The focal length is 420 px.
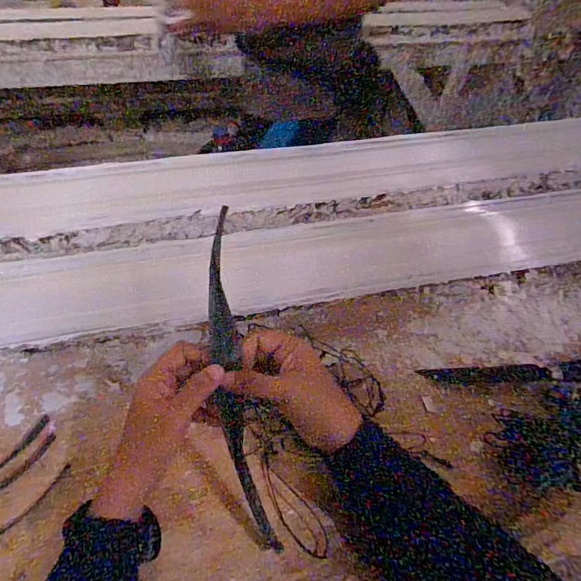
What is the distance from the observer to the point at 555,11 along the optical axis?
0.759 metres

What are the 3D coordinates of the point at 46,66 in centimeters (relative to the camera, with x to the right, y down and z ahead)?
(-79.1, -72.3, 120.4)

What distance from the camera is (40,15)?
4.929ft

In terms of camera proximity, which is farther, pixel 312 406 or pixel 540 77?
pixel 540 77

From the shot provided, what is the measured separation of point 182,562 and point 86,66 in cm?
142.4

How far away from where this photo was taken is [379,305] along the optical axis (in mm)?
591

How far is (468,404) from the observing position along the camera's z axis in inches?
20.32

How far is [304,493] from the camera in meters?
0.422

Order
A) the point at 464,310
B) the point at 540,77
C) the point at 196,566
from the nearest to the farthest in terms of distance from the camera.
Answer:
the point at 196,566, the point at 464,310, the point at 540,77

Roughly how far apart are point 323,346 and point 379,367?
7.0 centimetres

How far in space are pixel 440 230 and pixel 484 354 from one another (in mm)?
186

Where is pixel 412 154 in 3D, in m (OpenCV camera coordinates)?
(0.238, -0.277, 0.863)

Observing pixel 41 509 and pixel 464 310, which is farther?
pixel 464 310

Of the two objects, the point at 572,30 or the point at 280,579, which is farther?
the point at 572,30

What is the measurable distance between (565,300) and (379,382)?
0.327 meters

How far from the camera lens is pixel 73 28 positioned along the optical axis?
1.209 m

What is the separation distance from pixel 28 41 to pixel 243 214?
44.13 inches

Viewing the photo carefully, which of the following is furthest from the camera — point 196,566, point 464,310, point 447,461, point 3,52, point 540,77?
point 3,52

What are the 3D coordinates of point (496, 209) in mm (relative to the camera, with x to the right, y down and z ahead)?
(316, -131, 701)

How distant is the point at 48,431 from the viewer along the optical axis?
16.61 inches

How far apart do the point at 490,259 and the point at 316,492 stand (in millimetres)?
409

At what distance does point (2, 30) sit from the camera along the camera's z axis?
112.5cm

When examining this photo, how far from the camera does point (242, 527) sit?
39.0 centimetres
